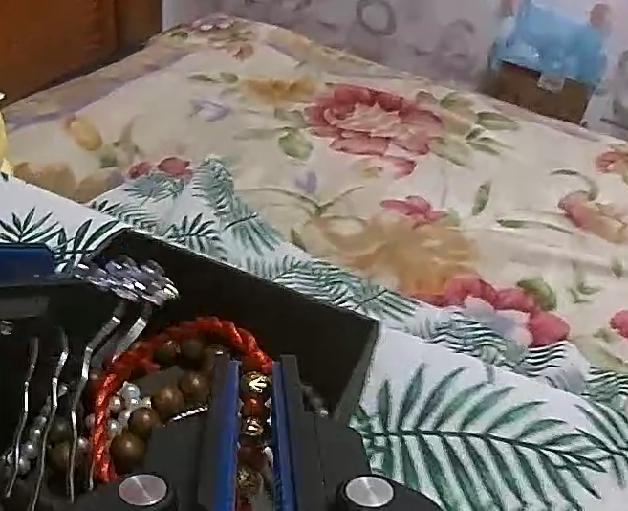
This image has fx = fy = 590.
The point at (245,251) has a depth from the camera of 746 mm.
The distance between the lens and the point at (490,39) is 1871 mm.
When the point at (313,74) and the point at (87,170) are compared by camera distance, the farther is the point at (313,74).
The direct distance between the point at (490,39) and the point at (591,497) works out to 1904 mm.
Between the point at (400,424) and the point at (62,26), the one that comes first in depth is the point at (400,424).
